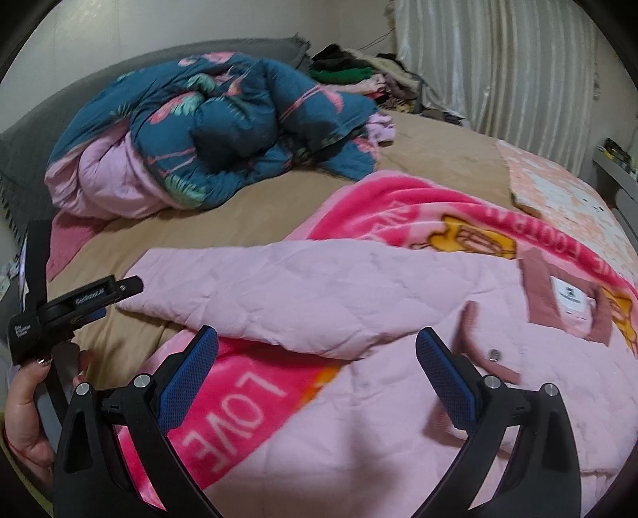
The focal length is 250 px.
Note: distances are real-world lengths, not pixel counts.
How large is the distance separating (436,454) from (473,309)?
0.157 m

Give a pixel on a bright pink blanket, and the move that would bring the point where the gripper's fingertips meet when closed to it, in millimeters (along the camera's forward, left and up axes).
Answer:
[399,207], offset (309, -154, 139)

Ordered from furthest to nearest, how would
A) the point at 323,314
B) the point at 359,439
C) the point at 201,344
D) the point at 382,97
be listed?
the point at 382,97
the point at 323,314
the point at 359,439
the point at 201,344

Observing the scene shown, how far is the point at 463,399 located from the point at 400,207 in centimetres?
41.9

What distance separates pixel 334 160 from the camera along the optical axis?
1.971 feet

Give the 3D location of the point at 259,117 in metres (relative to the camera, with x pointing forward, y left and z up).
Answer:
(0.513, 0.142, 0.354)

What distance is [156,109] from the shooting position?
45.7cm

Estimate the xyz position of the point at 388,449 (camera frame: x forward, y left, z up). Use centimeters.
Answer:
(15.7, -6.0, -16.0)

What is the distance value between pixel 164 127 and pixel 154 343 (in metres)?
0.479

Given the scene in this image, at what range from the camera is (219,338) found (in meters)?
0.256

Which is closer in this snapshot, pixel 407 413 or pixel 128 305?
pixel 407 413

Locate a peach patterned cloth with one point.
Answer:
[558, 191]

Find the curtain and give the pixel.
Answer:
(498, 60)

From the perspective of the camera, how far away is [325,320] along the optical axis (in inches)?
9.24

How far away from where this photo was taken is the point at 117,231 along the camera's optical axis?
1.717 ft

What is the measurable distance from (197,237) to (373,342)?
0.410 meters

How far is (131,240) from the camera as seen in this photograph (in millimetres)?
479

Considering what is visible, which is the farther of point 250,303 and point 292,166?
point 292,166

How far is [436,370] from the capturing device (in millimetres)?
86

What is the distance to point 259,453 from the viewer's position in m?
0.159

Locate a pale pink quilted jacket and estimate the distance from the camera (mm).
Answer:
[399,311], 247 mm
